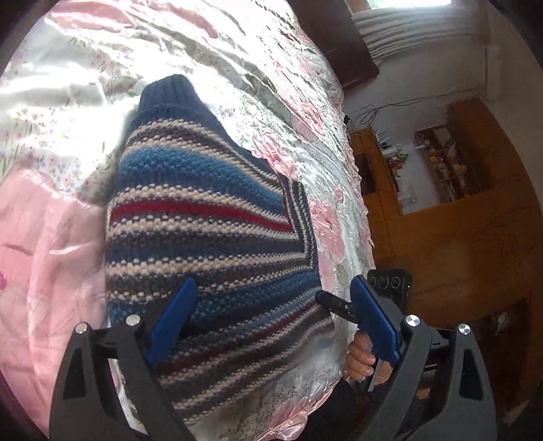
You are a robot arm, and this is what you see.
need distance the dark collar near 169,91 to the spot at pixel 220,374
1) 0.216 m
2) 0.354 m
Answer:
1)
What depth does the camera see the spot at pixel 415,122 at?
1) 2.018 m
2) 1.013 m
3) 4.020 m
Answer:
1)
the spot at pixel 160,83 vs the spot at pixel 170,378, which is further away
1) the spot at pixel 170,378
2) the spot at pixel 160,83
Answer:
2)
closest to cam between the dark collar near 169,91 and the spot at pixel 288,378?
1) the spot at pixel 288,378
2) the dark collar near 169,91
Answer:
2)
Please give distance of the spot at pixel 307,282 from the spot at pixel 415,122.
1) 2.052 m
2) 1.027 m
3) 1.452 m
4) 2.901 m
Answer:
4)
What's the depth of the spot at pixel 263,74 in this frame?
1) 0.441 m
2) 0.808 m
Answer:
1)
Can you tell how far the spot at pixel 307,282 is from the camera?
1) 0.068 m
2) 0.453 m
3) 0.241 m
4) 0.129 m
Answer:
3)
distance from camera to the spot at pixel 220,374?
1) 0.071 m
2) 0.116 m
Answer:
2)
